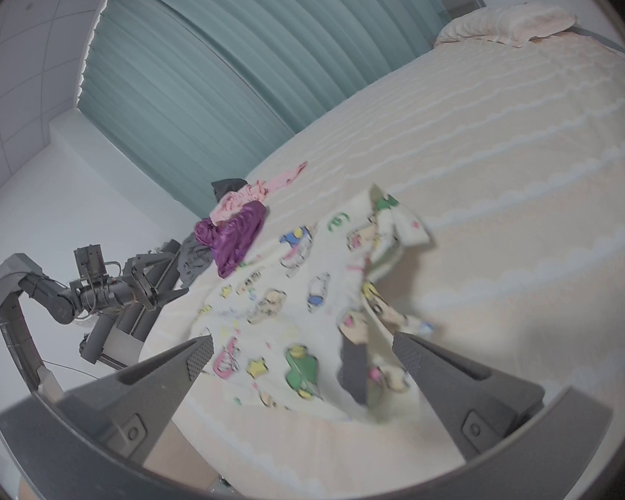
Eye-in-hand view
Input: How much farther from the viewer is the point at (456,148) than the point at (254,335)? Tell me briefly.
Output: Looks like 2.8 centimetres.
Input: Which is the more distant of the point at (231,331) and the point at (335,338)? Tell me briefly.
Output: The point at (231,331) is deeper.
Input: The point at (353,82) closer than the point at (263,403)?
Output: no
